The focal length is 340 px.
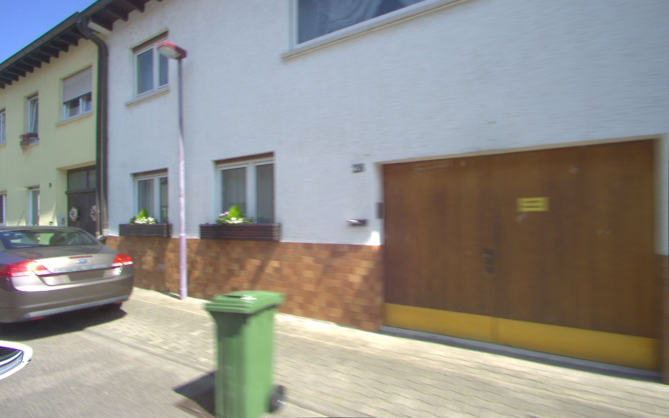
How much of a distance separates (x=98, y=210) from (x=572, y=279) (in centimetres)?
966

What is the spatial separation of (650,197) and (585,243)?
69cm

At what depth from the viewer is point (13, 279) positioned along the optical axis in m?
4.20

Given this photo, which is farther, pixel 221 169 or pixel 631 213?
pixel 221 169

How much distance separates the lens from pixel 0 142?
1343cm

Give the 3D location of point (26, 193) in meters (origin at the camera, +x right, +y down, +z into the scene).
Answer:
(-10.20, -0.69, 11.32)

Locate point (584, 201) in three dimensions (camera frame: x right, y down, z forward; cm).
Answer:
(264, -14, 361)

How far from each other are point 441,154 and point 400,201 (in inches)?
33.1

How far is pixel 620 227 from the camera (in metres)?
3.46

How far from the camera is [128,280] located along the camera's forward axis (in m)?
5.23

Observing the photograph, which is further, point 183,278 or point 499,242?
point 183,278

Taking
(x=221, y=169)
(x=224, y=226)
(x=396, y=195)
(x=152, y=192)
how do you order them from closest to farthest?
(x=396, y=195) → (x=224, y=226) → (x=221, y=169) → (x=152, y=192)

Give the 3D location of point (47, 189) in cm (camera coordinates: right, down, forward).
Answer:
(-873, -77, 1041)

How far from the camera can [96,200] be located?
9.39 meters

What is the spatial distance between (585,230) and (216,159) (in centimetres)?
567

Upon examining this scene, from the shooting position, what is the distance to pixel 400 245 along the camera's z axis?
4.65 m

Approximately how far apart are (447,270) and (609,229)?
5.53 feet

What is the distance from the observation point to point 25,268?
432 cm

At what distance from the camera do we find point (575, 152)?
3678 mm

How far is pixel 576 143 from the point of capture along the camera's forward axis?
3.46 m

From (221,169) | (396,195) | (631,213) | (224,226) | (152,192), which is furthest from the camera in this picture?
(152,192)

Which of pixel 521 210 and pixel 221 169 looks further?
pixel 221 169

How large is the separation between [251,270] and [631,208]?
5.04 m
